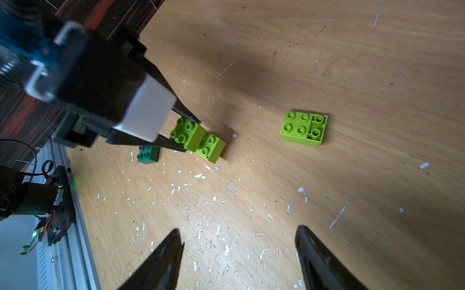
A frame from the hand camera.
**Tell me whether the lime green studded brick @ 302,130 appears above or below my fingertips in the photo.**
The lime green studded brick @ 302,130 appears above the fingertips in the photo.

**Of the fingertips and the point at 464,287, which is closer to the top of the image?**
The fingertips are closer to the top edge than the point at 464,287.

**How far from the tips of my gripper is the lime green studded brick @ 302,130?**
The fingertips are 14.0 centimeters from the lime green studded brick @ 302,130.

